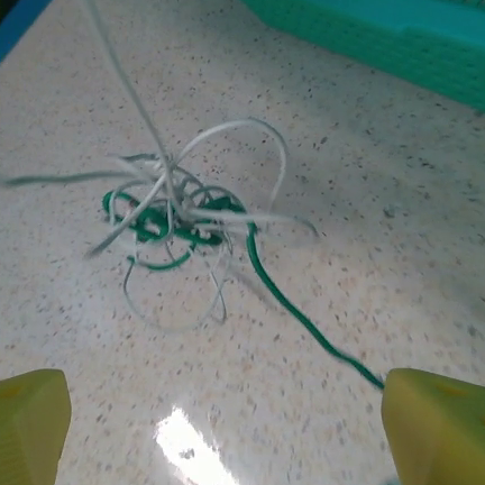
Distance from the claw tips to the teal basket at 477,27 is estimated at 5.5 inches.
